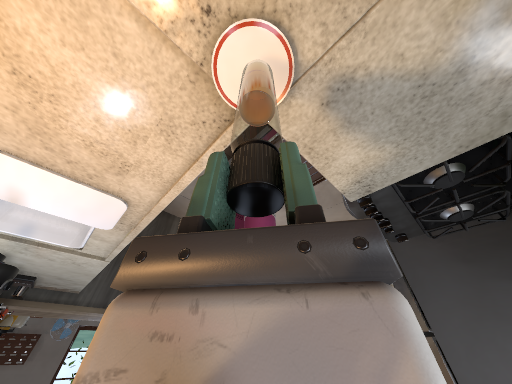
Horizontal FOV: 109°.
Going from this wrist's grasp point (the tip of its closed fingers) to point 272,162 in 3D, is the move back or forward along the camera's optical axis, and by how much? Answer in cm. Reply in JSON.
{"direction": "back", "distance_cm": 1.8}

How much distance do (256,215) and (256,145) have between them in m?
0.046

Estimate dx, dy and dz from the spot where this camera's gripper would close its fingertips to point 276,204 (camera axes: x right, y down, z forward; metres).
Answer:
(0.012, 0.025, -0.018)

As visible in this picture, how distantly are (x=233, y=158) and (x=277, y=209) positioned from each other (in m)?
0.045

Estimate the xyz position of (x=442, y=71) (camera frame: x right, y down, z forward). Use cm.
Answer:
(27.2, -17.6, 26.6)

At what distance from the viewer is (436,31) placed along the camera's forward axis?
0.233 meters

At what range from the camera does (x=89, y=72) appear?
0.940ft

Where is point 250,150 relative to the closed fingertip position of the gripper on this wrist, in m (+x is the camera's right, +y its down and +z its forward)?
(-0.004, -0.009, -0.015)

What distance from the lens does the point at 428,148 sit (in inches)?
14.52

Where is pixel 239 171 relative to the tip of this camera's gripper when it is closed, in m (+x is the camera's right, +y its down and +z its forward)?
(-0.010, 0.005, -0.024)

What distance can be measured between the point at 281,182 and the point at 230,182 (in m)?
0.030

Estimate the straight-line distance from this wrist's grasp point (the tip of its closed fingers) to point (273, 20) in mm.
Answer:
219

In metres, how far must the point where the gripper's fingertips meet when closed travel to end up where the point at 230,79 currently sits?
0.210

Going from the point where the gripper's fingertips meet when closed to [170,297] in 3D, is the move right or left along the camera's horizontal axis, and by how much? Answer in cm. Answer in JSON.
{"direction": "left", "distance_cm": 2.8}

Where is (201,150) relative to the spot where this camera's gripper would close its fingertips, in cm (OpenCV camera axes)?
(-11.9, -7.4, 26.8)

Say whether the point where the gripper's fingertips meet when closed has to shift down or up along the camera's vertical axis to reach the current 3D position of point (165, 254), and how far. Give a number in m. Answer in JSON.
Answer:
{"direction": "down", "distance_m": 0.040}

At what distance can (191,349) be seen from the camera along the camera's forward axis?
0.158ft

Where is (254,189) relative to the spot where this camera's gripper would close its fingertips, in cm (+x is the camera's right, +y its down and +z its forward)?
(-0.1, 1.5, -2.9)

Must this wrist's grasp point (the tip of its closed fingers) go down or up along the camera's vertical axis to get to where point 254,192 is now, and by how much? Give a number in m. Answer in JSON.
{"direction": "down", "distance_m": 0.017}

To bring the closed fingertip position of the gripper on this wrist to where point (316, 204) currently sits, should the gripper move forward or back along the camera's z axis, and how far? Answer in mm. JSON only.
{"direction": "back", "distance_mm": 53}
